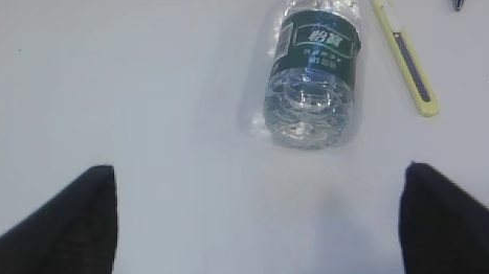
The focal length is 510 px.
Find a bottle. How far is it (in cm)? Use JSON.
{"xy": [309, 98], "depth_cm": 33.5}
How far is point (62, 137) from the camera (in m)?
0.381
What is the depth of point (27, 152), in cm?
37.4
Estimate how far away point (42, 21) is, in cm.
45.1
